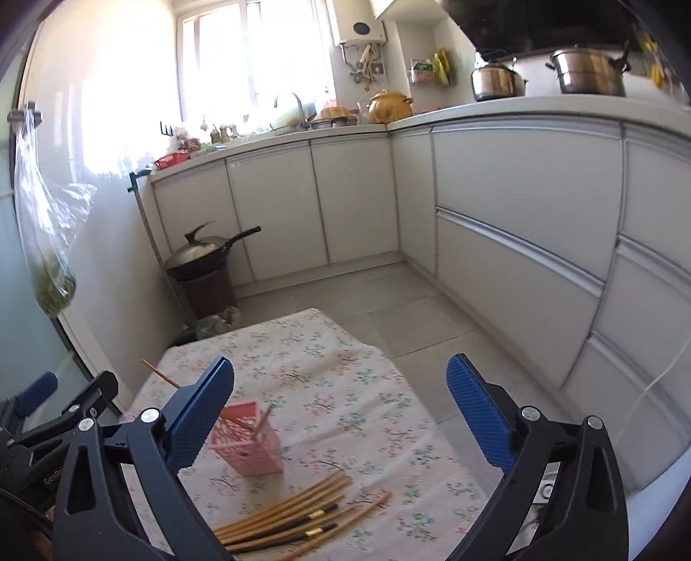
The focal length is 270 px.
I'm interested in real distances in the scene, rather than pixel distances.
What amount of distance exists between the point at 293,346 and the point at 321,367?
0.096m

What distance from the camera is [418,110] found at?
1302mm

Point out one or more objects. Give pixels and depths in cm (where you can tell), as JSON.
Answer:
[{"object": "floral tablecloth", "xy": [346, 389], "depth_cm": 45.5}, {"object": "pink lattice holder", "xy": [244, 435]}]

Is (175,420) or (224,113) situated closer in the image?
(175,420)

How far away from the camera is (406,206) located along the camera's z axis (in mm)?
1233

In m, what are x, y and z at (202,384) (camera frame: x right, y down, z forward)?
(-0.052, 0.037, 0.085)

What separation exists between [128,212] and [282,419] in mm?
977

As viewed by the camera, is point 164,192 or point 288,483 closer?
point 288,483

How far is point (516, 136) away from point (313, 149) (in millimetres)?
896

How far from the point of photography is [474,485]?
25.3 cm

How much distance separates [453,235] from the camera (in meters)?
0.912

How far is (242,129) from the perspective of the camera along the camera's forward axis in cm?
147.1

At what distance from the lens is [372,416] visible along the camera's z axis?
15.46 inches

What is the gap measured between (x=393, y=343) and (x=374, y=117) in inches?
41.17

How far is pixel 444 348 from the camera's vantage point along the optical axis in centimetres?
85.7

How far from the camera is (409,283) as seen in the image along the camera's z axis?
1.289m

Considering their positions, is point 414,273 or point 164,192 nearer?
point 164,192

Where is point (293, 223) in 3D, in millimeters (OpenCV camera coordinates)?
(-229, -302, 1257)
